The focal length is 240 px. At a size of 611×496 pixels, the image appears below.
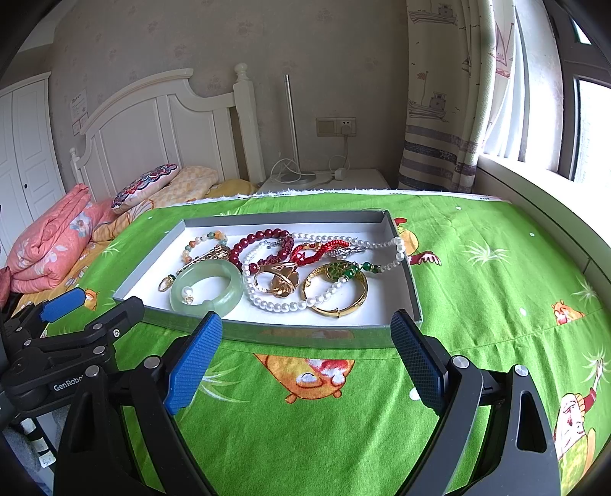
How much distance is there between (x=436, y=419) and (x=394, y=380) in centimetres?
4.3

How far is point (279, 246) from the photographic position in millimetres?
282

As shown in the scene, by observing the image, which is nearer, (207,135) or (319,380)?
(319,380)

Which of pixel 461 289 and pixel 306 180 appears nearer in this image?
pixel 461 289

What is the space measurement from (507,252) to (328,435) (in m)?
0.299

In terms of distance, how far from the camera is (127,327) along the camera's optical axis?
0.111 metres

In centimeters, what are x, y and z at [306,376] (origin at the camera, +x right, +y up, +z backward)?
(-0.1, -8.7, -14.9)

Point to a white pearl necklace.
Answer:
(282, 305)

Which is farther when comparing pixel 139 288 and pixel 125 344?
pixel 139 288

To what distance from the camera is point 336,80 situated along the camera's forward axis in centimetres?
79.4

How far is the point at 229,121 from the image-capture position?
2.956ft

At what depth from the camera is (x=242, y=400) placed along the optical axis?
0.135 metres

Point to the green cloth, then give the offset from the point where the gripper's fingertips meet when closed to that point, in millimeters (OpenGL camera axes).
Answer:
(477,298), offset (161, -7, -50)

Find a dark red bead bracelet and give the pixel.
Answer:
[260,235]

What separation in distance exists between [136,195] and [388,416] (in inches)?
40.04

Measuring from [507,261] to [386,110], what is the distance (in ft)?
2.939

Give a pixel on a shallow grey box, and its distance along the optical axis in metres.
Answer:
[414,293], 0.163 metres

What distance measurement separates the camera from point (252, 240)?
0.957 ft

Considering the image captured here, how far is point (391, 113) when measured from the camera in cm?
85.0

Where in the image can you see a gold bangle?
(336, 298)

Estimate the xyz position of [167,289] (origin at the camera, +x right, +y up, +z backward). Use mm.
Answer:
(-158, -42, -232)

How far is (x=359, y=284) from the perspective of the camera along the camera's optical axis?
0.708 feet

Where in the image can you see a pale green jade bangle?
(206, 286)
